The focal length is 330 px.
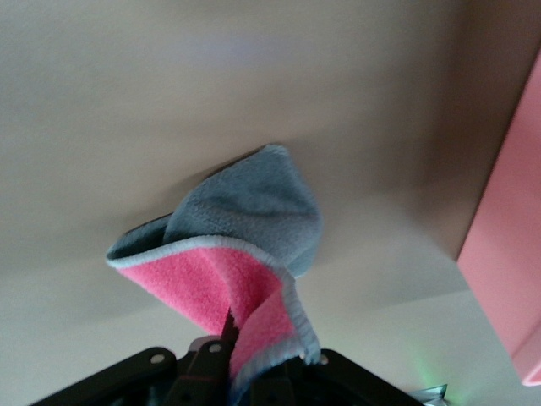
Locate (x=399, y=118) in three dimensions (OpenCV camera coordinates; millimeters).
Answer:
(77, -52, 198)

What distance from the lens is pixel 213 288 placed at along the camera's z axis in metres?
0.18

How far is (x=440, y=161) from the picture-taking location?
0.22 m

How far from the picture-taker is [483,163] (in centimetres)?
22.9

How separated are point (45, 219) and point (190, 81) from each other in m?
0.13

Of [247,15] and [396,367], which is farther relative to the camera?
[396,367]

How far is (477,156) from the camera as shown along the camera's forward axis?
0.23 meters

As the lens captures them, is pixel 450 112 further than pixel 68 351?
No

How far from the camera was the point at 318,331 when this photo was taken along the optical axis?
1.137ft

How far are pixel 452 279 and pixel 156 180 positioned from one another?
0.29 meters

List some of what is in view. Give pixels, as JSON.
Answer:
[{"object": "cloth", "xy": [246, 238]}]

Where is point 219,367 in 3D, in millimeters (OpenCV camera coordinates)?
(-17, 53, 106)

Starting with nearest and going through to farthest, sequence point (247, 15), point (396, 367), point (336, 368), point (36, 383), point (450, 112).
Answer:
point (336, 368), point (247, 15), point (450, 112), point (36, 383), point (396, 367)

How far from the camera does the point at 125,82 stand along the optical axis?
0.531 feet

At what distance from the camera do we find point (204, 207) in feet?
0.62

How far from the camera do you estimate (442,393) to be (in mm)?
540

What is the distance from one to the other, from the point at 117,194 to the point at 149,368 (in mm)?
128

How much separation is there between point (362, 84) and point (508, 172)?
0.395ft
